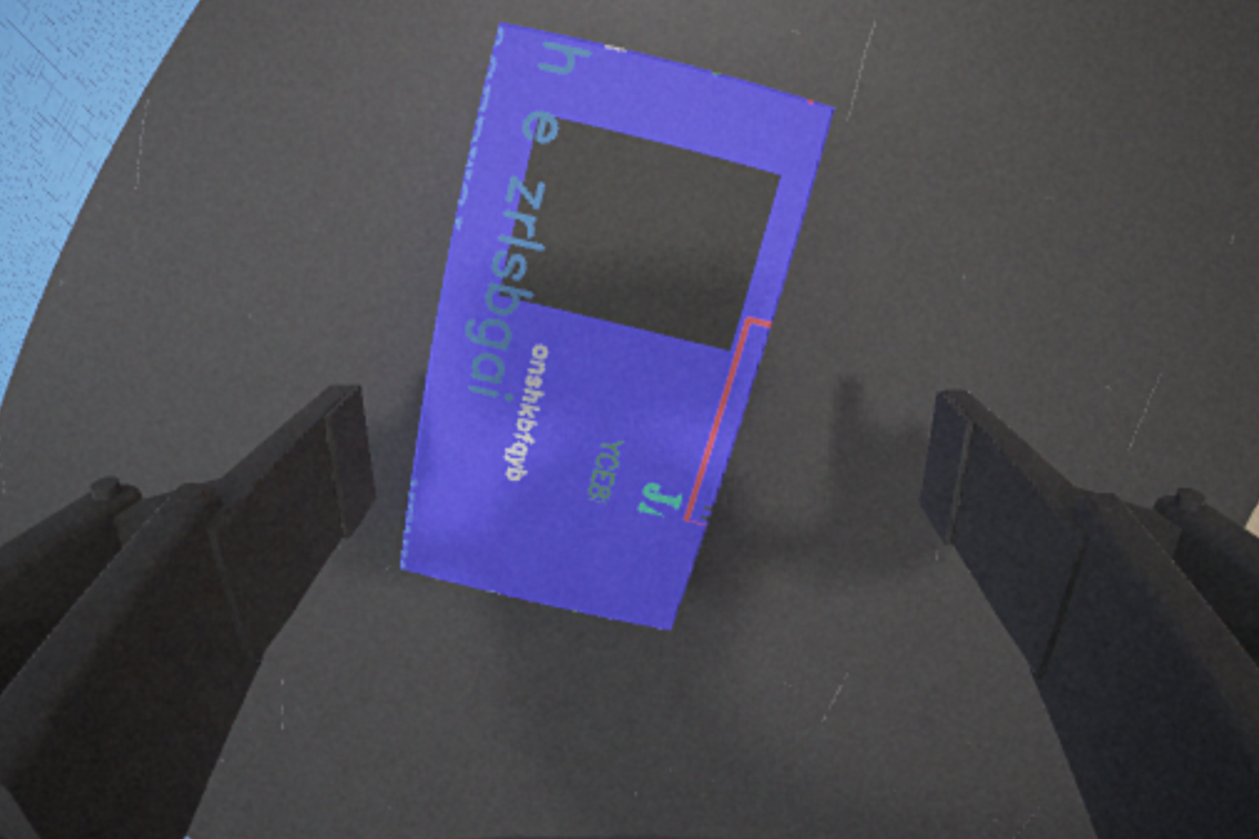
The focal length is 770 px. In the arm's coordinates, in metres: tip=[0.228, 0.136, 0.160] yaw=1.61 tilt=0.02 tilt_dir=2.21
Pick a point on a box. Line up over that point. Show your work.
Box: at (603, 322)
Where the gripper would land: (645, 352)
Offset right in the image ≈ -0.011 m
Offset up in the image ≈ 0.007 m
Image right, in the arm's axes = (cos(yaw), sin(yaw)) = (cos(1.61), sin(1.61)) = (-0.039, 0.999)
Image up, in the arm's axes = (-sin(yaw), cos(yaw)) = (-0.999, -0.039)
Move = offset right × image right + offset up × image up = -0.011 × (-0.039, 0.999) + 0.007 × (-0.999, -0.039) = (-0.007, -0.011) m
Target = tip + move = (0.228, 0.136) + (-0.007, -0.011) = (0.221, 0.125) m
Length of the move = √((-0.007)² + (-0.011)²) = 0.013 m
Lined up before the move (within 0.02 m)? 0.013 < 0.02, so yes
